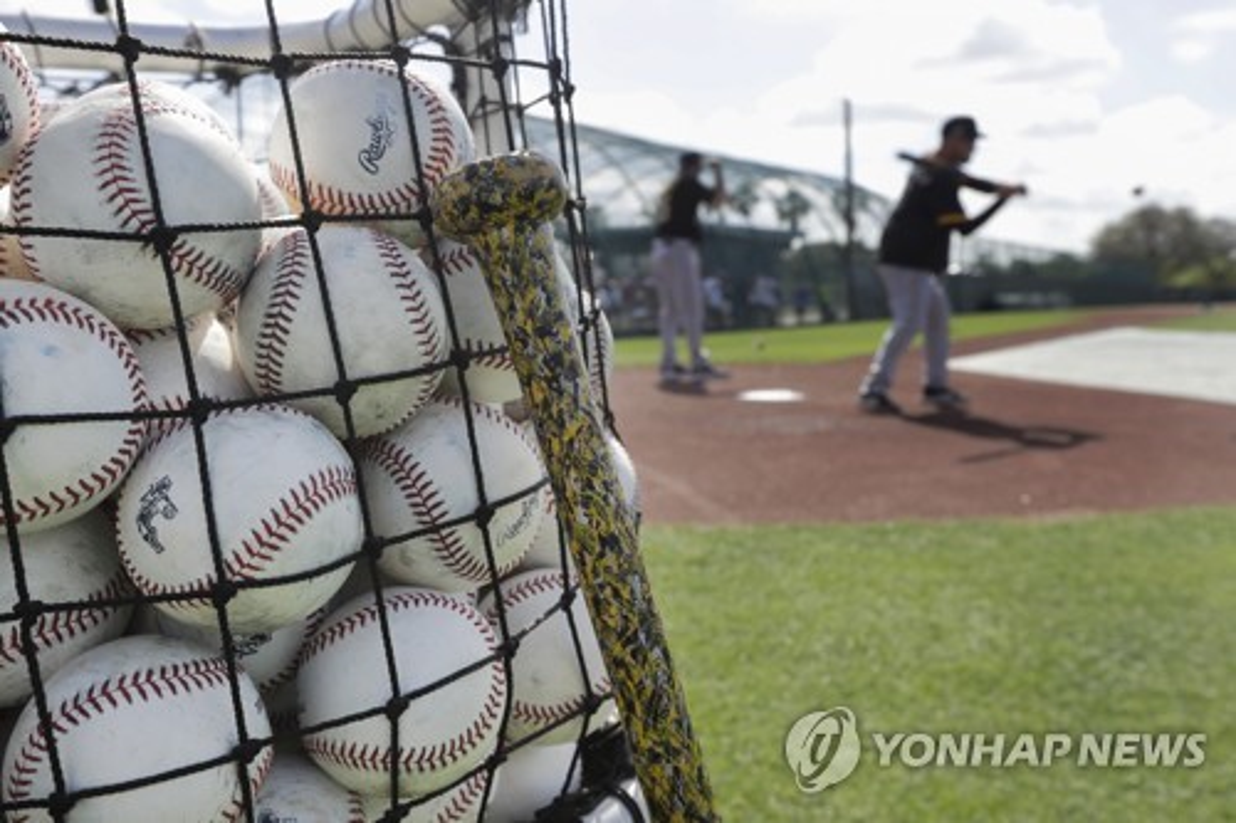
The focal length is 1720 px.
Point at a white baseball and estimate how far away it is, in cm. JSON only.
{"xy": [127, 206], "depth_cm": 49.7}
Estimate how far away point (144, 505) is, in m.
0.493
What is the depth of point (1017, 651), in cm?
73.8
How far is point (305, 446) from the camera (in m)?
0.500
